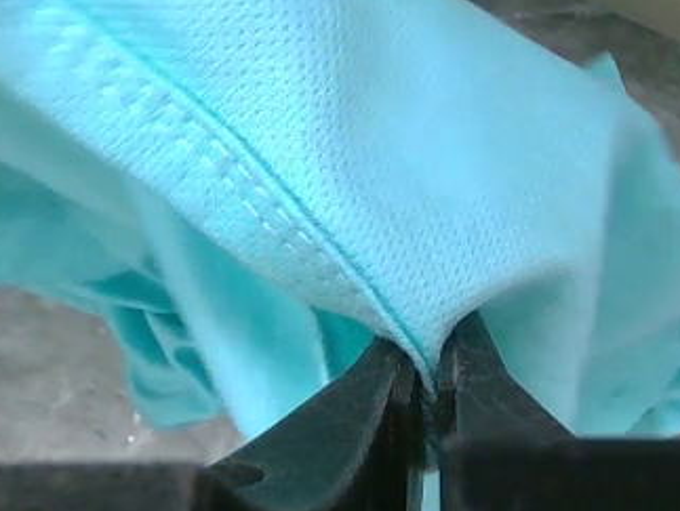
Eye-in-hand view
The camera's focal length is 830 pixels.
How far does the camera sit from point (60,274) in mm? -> 328 mm
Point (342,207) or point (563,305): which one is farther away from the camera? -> Point (563,305)
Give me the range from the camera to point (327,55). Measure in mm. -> 134 mm
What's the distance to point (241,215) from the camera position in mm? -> 129 mm
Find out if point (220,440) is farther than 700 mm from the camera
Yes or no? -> No
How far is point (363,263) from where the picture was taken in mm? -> 128 mm
